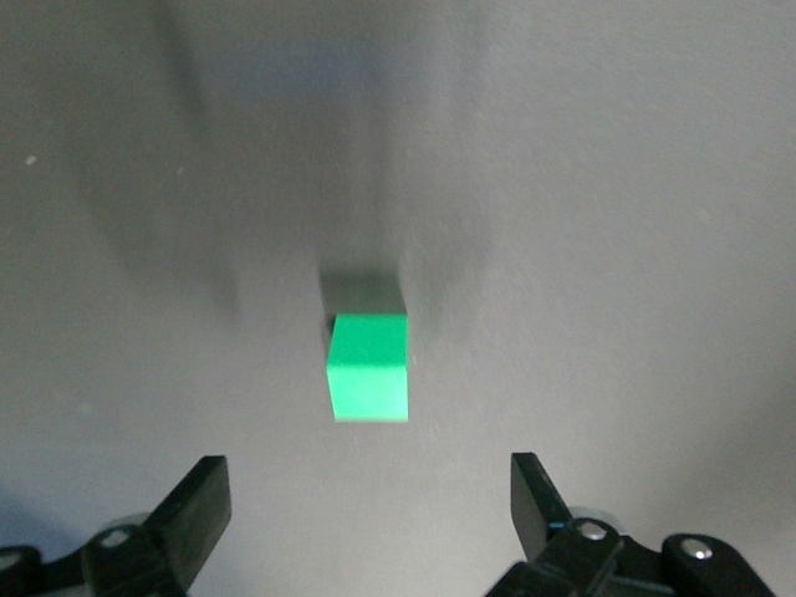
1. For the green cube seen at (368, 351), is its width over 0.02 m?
yes
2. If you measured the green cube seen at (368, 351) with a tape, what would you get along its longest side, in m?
Roughly 0.049 m.
